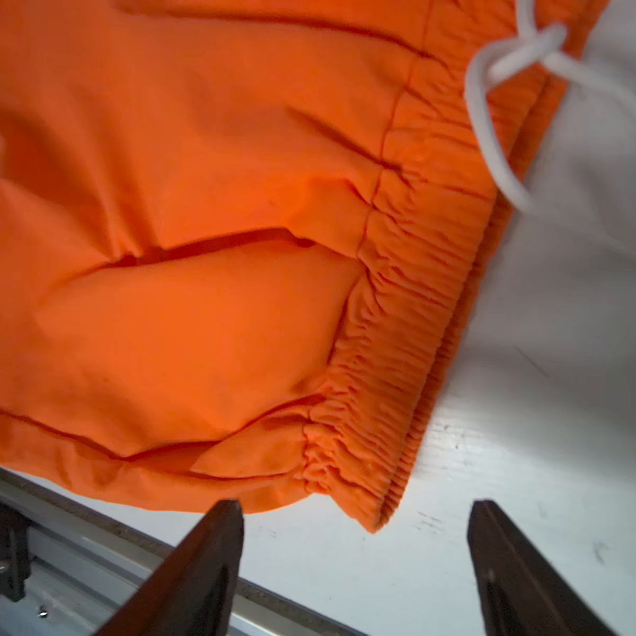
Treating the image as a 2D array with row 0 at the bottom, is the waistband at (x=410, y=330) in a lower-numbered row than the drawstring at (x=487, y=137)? yes
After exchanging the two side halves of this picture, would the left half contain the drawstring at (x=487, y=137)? yes
